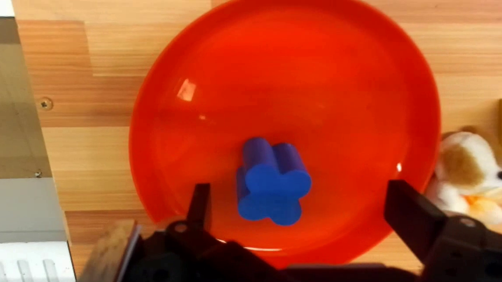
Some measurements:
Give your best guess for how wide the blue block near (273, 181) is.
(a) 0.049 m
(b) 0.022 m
(a) 0.049 m
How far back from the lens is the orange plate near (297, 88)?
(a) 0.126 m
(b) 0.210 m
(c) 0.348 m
(b) 0.210 m
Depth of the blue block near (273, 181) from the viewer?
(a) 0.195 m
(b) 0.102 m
(a) 0.195 m
